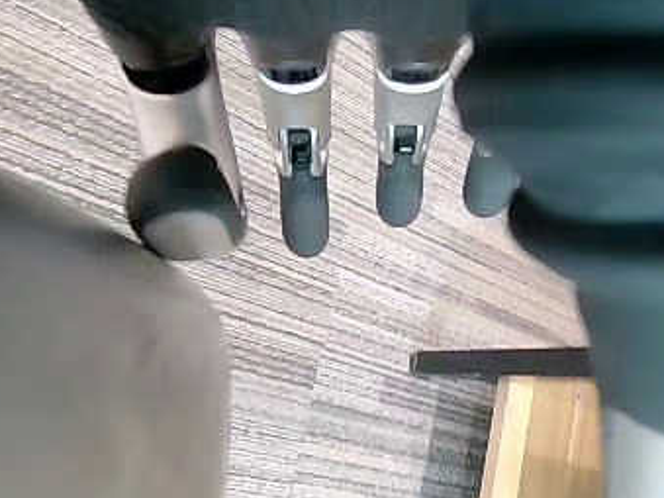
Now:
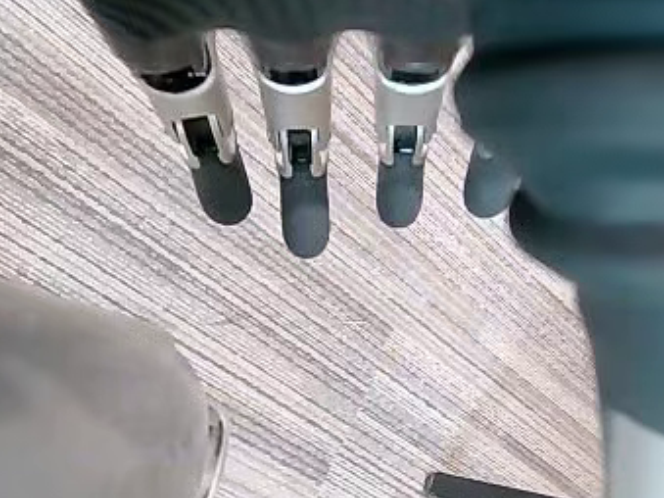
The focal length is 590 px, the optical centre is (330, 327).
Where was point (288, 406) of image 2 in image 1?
[263, 324]
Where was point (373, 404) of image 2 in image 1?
[344, 302]
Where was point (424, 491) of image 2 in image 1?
[410, 371]
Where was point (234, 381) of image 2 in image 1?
hidden
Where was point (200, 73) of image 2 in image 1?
on the gripper
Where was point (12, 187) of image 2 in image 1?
out of view
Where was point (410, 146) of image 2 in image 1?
on the gripper
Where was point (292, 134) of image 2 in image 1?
on the gripper
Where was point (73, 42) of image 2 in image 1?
out of view
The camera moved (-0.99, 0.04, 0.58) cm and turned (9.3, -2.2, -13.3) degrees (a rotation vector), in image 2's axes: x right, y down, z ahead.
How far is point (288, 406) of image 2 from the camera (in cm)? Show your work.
Same point in image 1: (263, 324)
Lens distortion: small
With the camera's turn undone = (263, 324) rotated by (-9.3, 2.2, 13.3) degrees = (276, 407)
Parallax in x = 276 - 288 = -12 px
Pixels from centre = 276 - 330 = -54 px
Depth = (focal length × move right - pixels from centre × move ahead) / parallax = (590 × (-0.99) - (-54) × 0.58) / (-12) = (-584.1 - (-31.32)) / (-12) = -552.78 / (-12) = 46.1 cm
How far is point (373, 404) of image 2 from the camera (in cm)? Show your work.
Same point in image 1: (344, 302)
Lens distortion: small
With the camera's turn undone = (344, 302) rotated by (-9.3, 2.2, 13.3) degrees = (361, 404)
Parallax in x = 361 - 373 = -12 px
Pixels from centre = 361 - 330 = 31 px
Depth = (focal length × move right - pixels from centre × move ahead) / parallax = (590 × (-0.99) - 31 × 0.58) / (-12) = (-584.1 - 17.98) / (-12) = -602.08 / (-12) = 50.2 cm
